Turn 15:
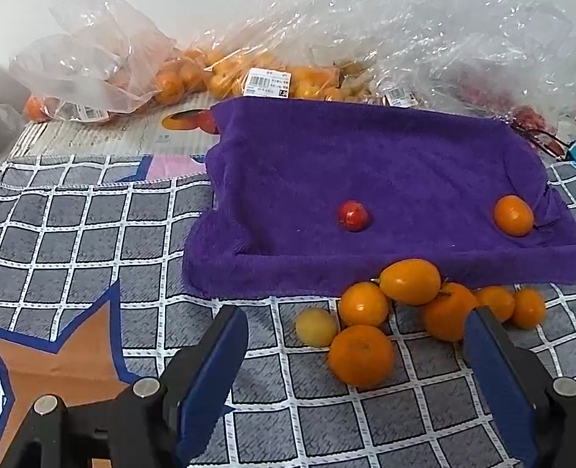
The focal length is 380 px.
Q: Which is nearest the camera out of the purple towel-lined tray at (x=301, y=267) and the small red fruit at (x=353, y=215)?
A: the purple towel-lined tray
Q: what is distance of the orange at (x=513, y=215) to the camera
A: 12.0 in
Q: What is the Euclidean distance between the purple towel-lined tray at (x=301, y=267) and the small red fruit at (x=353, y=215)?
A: 3.0 in
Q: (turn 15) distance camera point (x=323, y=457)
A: 7.7 in
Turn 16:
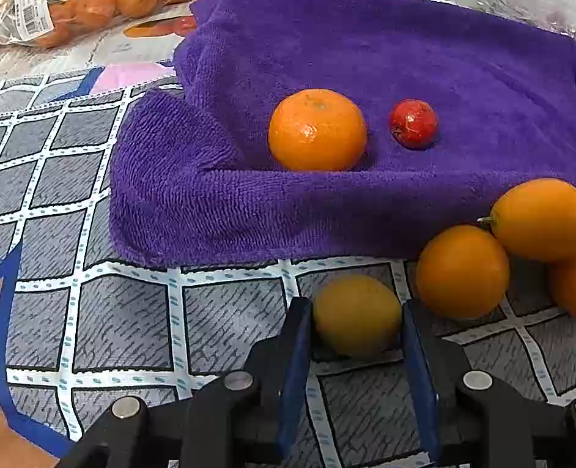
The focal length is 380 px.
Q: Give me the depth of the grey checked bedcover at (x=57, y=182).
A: 6.2 in
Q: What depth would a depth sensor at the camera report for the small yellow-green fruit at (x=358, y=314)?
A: 4.3 in
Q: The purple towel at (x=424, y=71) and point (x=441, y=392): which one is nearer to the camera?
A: point (x=441, y=392)
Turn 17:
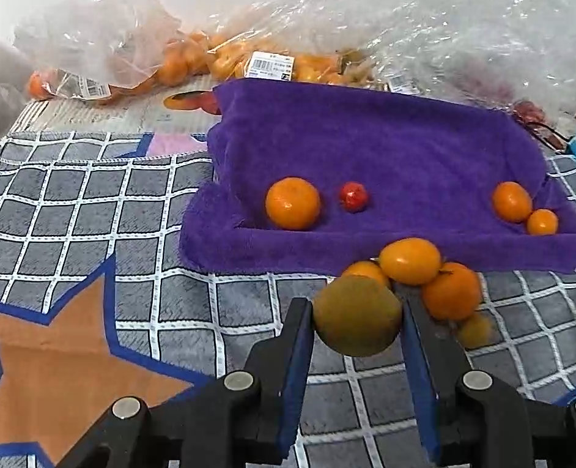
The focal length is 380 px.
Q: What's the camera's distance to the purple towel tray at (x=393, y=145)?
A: 14.9 in
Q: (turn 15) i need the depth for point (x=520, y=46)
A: 12.5 in
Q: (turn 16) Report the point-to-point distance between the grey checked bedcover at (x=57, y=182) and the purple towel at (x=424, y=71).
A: 9.2 in
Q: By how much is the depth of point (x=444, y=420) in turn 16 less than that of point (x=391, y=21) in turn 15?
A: 12.7 in
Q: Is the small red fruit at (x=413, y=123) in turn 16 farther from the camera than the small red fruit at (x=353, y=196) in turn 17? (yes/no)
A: no
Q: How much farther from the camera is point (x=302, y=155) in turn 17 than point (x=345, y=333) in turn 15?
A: 4.7 in
